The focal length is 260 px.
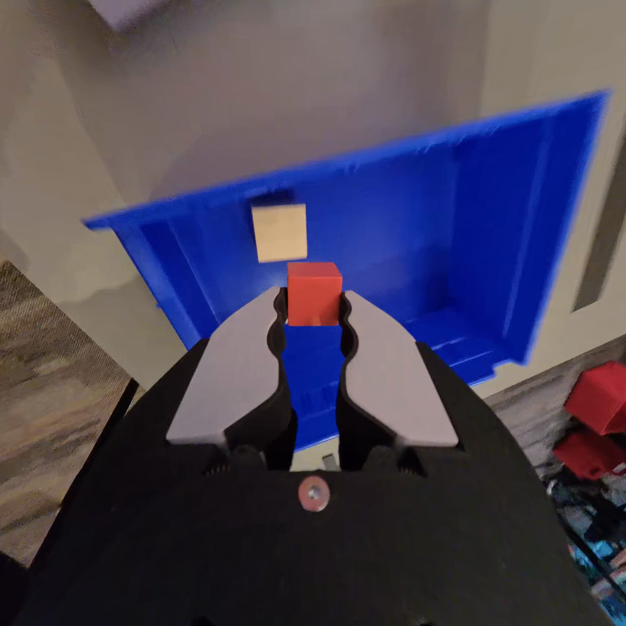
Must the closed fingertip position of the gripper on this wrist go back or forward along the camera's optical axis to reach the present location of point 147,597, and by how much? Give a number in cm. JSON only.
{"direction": "back", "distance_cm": 10.5}

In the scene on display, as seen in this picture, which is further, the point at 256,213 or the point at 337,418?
the point at 256,213

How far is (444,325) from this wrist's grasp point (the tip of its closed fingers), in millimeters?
227

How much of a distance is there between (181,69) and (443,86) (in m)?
0.199

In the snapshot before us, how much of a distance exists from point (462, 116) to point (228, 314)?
27.7 centimetres

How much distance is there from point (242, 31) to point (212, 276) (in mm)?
172

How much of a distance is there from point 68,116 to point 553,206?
1.092 ft

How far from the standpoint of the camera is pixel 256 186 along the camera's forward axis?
125mm

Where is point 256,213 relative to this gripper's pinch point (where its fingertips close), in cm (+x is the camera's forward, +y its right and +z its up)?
(4.3, -4.0, 6.0)

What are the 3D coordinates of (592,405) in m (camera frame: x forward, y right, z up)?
(1.858, 1.976, -0.654)

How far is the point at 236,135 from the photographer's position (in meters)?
0.197

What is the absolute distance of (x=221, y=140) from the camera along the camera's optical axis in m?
0.196

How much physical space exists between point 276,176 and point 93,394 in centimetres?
134.4

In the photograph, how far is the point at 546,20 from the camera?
0.209 meters

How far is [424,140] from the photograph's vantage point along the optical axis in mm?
133

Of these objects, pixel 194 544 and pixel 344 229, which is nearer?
pixel 194 544

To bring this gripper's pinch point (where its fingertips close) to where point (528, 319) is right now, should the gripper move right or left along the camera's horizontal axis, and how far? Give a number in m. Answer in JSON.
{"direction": "right", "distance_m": 0.191}

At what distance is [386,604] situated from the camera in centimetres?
3.8

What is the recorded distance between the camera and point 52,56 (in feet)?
0.513

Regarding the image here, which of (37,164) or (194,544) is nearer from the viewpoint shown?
(194,544)

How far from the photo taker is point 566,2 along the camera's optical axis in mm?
207

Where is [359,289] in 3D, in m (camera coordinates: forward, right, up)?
(0.286, 0.051, 0.026)

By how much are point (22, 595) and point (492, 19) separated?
0.564 metres

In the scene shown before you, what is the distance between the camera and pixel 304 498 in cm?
4.9

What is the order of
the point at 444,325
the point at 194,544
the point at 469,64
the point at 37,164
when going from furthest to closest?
the point at 444,325, the point at 469,64, the point at 37,164, the point at 194,544

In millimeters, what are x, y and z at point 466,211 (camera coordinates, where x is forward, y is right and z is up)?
(255, 149, 99)

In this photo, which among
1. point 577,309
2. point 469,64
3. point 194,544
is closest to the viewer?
point 194,544
